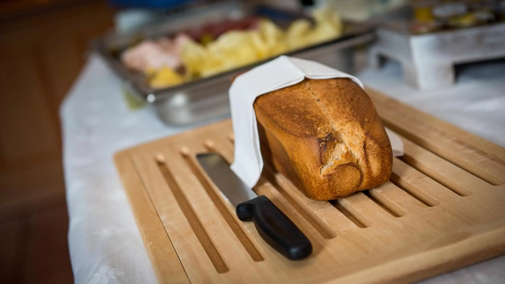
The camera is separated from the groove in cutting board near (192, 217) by 73.7 cm.
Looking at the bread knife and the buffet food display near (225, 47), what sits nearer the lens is the bread knife.
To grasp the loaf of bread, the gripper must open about 11.9 cm.
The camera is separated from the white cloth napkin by 75.5 cm.
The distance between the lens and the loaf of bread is 68.0 cm.
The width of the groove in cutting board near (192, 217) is 1.1 cm.
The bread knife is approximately 2.9 cm in width.
